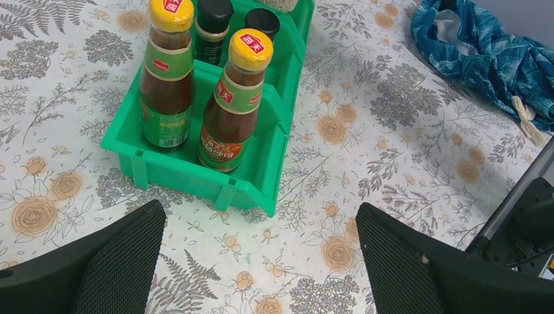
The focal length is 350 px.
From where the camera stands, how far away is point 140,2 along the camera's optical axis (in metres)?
0.502

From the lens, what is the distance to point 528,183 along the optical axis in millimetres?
553

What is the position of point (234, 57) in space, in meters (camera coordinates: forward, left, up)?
(0.259, 0.031, 0.073)

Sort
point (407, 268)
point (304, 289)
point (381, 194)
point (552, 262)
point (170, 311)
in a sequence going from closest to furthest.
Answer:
point (407, 268), point (170, 311), point (304, 289), point (381, 194), point (552, 262)

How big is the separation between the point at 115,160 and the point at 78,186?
0.047 m

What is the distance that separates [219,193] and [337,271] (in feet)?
0.534

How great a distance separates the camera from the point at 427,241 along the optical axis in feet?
0.331

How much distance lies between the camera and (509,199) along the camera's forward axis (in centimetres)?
52.9

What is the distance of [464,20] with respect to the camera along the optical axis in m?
0.637

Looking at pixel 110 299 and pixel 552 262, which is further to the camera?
pixel 552 262

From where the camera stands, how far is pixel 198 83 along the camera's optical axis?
382 mm

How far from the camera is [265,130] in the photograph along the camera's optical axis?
430mm

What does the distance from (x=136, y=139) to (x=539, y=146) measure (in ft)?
2.093

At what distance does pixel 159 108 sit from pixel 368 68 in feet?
1.204

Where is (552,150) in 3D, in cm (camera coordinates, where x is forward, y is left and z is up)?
(60.6, -46.9, 1.0)

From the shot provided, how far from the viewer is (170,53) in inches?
10.97

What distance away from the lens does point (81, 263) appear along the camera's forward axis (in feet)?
0.266

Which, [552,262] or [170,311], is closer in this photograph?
[170,311]

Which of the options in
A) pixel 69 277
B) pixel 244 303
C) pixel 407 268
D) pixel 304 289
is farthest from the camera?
pixel 304 289

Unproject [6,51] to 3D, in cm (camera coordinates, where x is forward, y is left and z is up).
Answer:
(40.8, 32.4, 12.7)

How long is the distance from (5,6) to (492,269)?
57.4cm

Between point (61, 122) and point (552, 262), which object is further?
point (552, 262)
